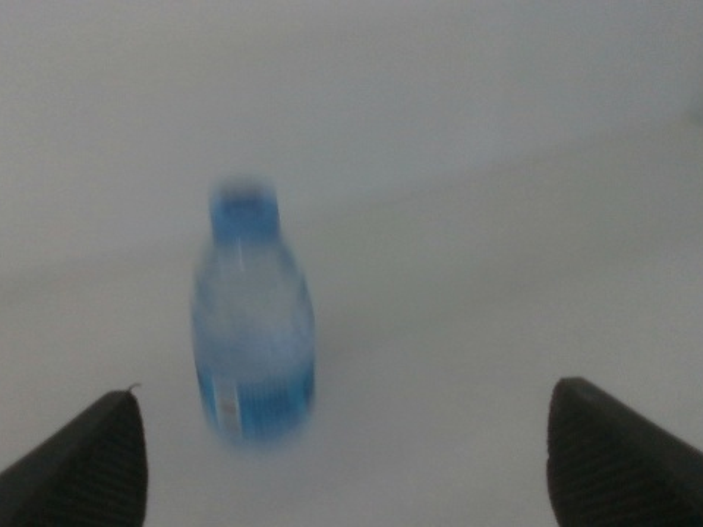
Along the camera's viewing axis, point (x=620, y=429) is 9.6 cm out.
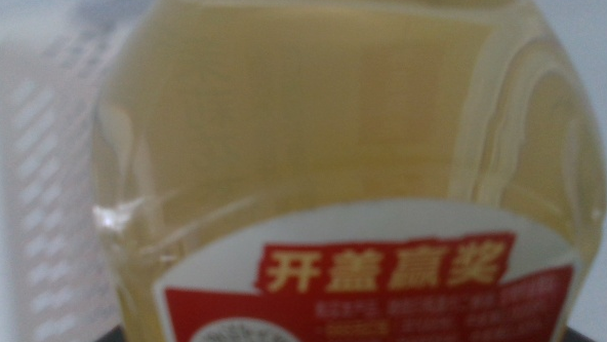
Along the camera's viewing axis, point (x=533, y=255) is 17.2 cm out.
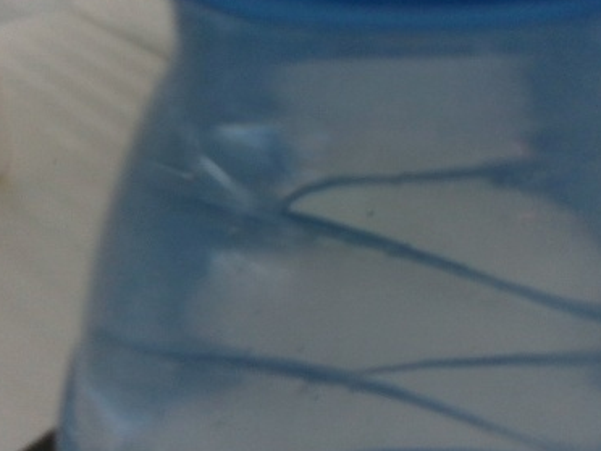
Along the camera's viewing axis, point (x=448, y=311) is 23.6 cm out.
